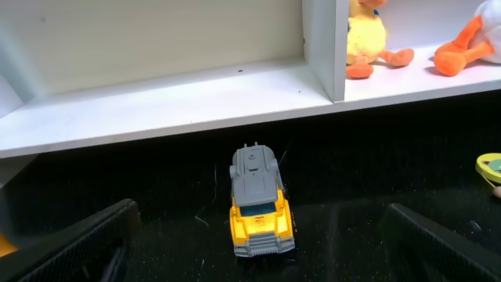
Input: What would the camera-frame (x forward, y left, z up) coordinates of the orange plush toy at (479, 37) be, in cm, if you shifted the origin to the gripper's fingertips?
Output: (21.8, -29.2, 16.5)
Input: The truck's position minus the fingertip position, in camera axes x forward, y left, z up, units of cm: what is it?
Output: (13.3, -1.3, -2.8)
